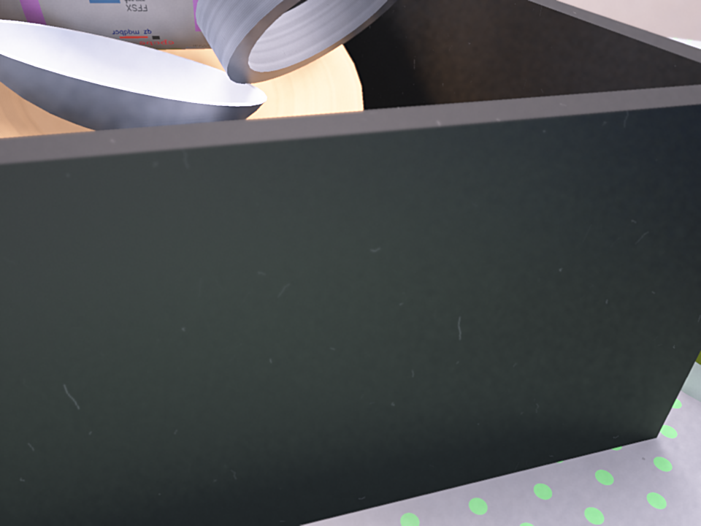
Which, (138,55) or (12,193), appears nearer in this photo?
(12,193)

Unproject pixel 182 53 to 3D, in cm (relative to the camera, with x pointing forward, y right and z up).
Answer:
(33.4, -9.9, 12.3)

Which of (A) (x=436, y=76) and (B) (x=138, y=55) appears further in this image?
(A) (x=436, y=76)

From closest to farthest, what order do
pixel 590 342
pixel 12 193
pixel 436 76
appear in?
pixel 12 193 → pixel 590 342 → pixel 436 76

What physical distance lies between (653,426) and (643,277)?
0.073 metres

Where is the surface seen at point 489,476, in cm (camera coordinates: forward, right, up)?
(18.1, 4.4, -6.8)

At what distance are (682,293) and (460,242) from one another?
0.075 metres

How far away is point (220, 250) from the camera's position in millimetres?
108

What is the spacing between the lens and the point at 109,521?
0.143 metres

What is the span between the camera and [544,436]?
17.6 centimetres

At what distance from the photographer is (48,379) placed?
11.4 cm

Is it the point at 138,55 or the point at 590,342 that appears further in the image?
the point at 138,55

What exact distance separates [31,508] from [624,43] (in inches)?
8.01

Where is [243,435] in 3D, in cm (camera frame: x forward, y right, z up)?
(13.9, -2.6, -4.2)

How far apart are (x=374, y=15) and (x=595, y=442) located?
208 mm

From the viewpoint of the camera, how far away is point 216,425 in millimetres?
134

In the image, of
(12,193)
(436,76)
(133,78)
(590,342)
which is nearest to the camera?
(12,193)

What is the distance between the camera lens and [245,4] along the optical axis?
0.202m

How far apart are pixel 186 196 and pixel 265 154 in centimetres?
1.6

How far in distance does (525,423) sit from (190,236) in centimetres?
11.7

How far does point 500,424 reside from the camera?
6.54 inches

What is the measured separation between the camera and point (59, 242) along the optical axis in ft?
0.323

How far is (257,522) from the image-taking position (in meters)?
0.160
